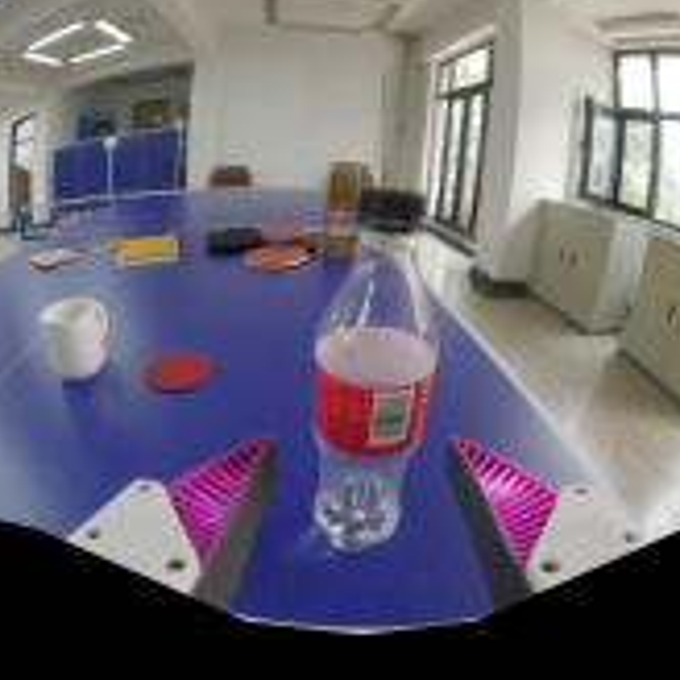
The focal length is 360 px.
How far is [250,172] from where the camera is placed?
585.6cm

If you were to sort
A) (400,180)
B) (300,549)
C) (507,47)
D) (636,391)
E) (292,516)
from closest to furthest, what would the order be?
(300,549) → (292,516) → (636,391) → (507,47) → (400,180)

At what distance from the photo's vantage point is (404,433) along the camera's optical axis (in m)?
0.18

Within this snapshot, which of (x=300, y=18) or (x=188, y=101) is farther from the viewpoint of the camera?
(x=188, y=101)

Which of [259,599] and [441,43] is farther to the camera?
[441,43]

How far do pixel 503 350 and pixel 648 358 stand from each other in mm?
1093

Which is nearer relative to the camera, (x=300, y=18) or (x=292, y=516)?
(x=292, y=516)

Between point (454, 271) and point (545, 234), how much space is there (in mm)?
1090

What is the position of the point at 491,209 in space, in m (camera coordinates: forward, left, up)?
(2.995, -1.397, 1.192)

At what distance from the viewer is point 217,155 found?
5.58 metres

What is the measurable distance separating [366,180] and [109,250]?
18.798ft

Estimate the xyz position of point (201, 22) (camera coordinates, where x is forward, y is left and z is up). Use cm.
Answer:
(331.1, 211.5, 441.3)

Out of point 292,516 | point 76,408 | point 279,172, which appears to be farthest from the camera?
point 279,172

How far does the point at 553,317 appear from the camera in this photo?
2669 mm

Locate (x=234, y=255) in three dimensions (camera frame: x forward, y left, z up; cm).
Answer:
(95.0, 29.3, 22.8)

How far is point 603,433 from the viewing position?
1.41m

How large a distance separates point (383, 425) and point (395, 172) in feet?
22.62

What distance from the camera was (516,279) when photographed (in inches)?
122.03

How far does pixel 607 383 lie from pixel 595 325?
76.8cm

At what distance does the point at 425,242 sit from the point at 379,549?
190.20 inches

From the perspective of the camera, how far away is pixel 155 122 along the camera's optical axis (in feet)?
22.00

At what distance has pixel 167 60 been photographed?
175.98 inches

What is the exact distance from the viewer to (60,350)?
355 mm
